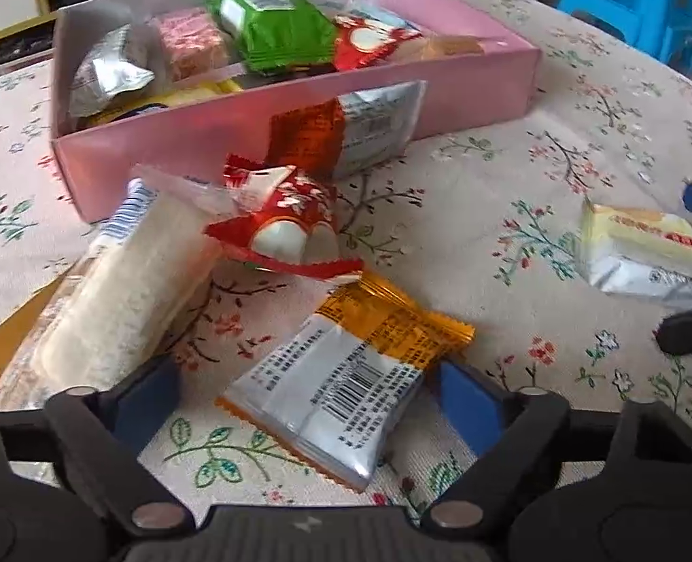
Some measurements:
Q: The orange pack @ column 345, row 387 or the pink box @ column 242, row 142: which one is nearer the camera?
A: The orange pack
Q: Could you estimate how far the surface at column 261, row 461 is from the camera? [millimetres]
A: 138 mm
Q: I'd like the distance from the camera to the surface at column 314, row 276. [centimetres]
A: 16.0 cm
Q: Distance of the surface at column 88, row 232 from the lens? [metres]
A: 0.195 m
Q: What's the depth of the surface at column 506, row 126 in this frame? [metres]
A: 0.266 m
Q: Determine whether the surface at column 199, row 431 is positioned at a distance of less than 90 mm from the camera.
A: No
